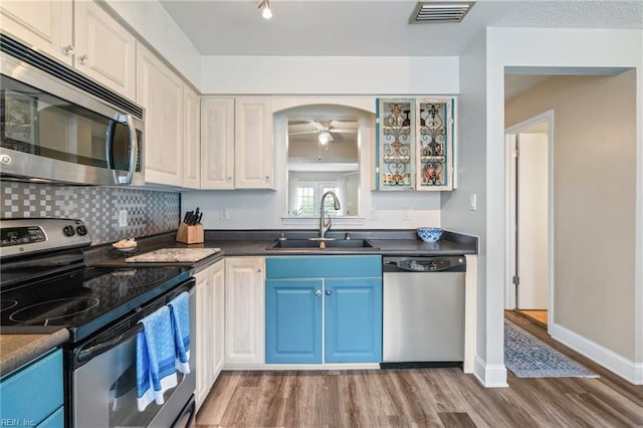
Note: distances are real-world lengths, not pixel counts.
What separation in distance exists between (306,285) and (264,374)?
0.74 m

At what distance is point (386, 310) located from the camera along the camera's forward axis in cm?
232

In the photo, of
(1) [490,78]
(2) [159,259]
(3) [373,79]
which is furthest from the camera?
(3) [373,79]

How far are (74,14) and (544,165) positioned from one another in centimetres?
439

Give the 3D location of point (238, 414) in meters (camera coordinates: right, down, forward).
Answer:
(-0.50, 1.21, 1.88)

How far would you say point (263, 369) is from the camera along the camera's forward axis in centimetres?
235

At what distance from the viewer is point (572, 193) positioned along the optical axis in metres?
2.79

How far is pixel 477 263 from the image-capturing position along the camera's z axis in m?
2.32

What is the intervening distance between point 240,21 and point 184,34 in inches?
18.7

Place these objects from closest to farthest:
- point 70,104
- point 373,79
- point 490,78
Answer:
point 70,104, point 490,78, point 373,79

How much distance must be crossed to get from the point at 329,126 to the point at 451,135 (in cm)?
110

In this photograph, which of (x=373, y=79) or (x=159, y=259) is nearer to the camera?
(x=159, y=259)

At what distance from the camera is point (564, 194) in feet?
9.46

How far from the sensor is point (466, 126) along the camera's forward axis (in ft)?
8.25

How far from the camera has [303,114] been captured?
2.97 metres

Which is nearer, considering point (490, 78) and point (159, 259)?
point (159, 259)

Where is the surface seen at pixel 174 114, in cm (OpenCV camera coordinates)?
(-104, -70, 220)

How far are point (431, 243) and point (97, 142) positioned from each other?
2.37m

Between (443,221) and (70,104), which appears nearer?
(70,104)

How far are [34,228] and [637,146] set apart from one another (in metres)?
3.66

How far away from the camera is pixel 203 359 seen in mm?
1902

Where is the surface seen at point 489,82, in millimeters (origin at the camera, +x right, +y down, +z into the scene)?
(1193, -930, 2209)

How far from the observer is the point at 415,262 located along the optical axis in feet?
7.59
